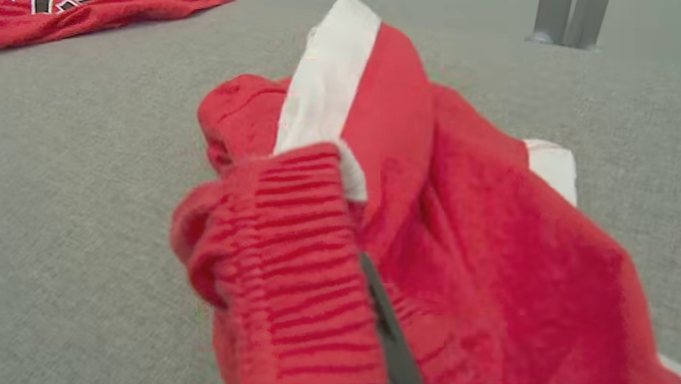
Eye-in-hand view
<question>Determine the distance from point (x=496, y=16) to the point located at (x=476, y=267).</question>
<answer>about 57.3 cm</answer>
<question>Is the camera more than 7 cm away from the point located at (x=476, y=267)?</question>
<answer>yes</answer>
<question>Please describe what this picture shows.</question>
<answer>The picture shows a crumpled red garment with white trim and a gathered band lying on a gray surface, with part of another red fabric item in the upper left corner.</answer>
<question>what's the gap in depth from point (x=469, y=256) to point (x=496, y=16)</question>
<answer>about 49.0 cm</answer>
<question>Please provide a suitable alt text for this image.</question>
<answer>Close-up of bunched clothing on a plain surface.</answer>
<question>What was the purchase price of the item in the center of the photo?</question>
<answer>The photo cannot reveal its price.</answer>
